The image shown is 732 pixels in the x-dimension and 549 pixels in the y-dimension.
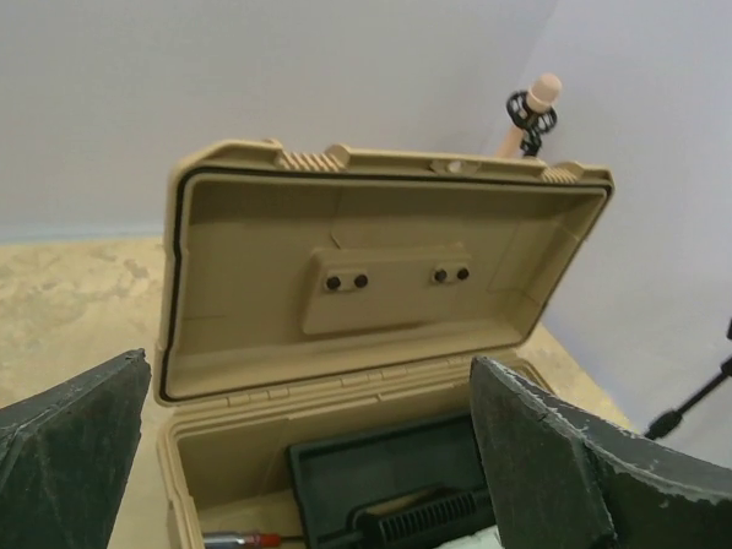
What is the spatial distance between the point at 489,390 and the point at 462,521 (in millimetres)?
505

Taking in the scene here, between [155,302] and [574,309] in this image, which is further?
[574,309]

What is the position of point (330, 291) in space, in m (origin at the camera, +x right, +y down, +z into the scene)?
(-0.033, 0.015, 0.474)

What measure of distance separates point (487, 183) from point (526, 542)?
388 mm

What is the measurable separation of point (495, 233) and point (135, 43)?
1.733 ft

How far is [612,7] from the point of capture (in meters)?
0.898

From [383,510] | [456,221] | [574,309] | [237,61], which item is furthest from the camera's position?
[574,309]

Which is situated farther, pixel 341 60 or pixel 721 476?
pixel 341 60

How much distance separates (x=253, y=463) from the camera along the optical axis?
0.529 meters

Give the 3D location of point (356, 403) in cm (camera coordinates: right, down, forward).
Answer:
(-1.1, 13.1, 53.6)

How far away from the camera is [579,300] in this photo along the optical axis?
0.998 meters

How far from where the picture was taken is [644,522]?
0.067 m

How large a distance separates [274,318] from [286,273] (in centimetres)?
5.3

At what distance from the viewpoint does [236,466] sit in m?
0.517

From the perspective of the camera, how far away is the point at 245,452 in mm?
508

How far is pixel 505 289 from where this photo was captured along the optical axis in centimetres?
62.2

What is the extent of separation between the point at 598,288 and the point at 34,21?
0.950 metres

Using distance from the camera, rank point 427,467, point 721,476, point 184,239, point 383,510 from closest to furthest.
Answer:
point 721,476
point 184,239
point 383,510
point 427,467

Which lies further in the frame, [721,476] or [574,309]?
[574,309]

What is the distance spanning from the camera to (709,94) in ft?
2.598

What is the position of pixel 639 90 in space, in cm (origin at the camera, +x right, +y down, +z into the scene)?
(44.3, -30.0, 87.5)

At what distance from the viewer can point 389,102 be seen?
95.2 centimetres

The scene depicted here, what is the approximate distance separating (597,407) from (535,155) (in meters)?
0.437
